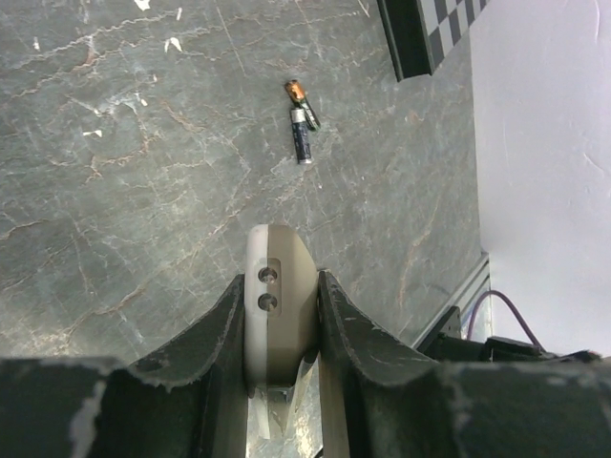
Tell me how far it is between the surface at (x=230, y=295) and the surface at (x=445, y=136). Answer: The distance is about 53.7 cm.
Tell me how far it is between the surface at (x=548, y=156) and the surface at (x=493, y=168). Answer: The distance is about 8.5 cm.
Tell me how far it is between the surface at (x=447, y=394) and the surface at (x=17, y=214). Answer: The distance is about 19.1 cm.
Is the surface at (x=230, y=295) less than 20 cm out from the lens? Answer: yep
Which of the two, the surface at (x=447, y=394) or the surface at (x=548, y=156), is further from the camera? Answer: The surface at (x=548, y=156) is farther.
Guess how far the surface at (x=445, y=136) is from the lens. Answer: I'd say 58.6 cm.
